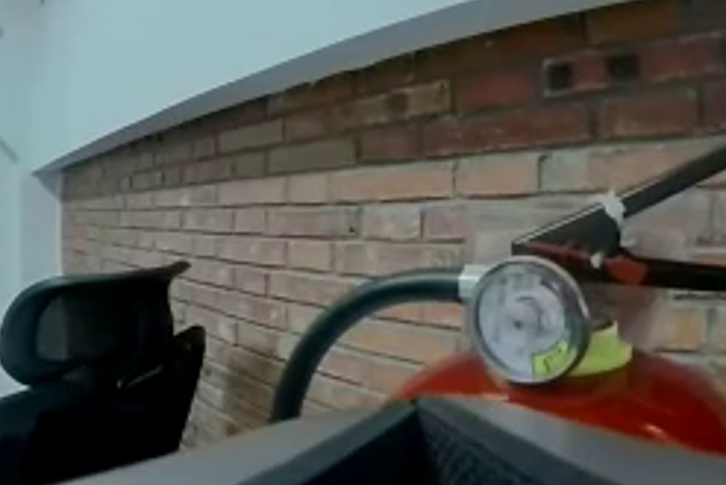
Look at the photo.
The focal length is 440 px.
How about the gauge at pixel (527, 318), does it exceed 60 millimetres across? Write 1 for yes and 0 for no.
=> 0
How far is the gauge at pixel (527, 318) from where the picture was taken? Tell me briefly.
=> I'd say 125 millimetres.
